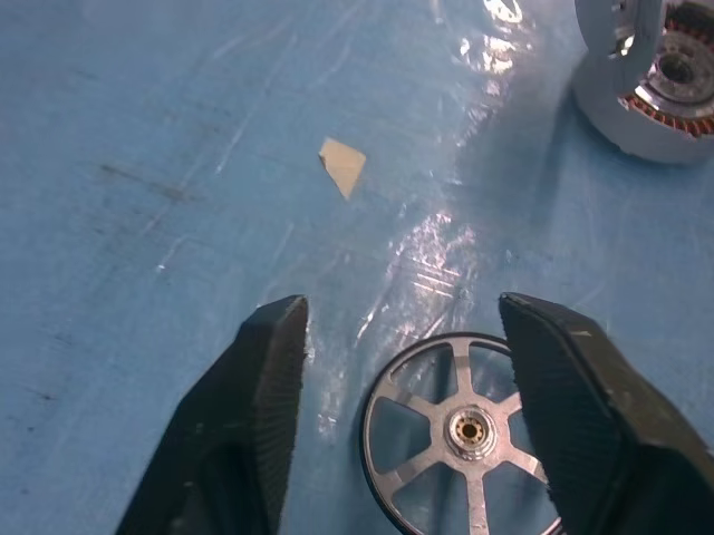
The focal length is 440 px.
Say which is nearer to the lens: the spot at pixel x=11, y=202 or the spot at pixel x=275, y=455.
The spot at pixel x=275, y=455
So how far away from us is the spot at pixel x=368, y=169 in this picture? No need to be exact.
0.23 meters
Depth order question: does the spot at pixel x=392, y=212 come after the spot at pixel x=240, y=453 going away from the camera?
Yes
